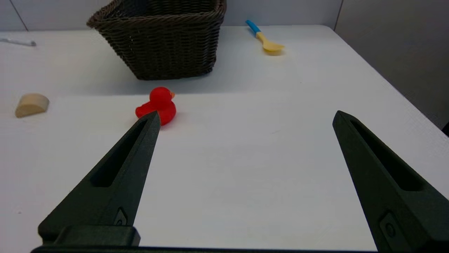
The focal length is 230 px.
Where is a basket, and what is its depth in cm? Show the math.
Position in the image: (161, 42)
Edges: (105, 40), (218, 40)
Apparent size = 218 - 105 = 113 px
Physical size ≈ 16.2 cm
Depth = focal length × physical size / apparent size = 230 × 16.2 / 113 = 33.0 cm
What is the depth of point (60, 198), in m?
0.205
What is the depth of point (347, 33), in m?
0.590
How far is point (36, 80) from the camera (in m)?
0.384
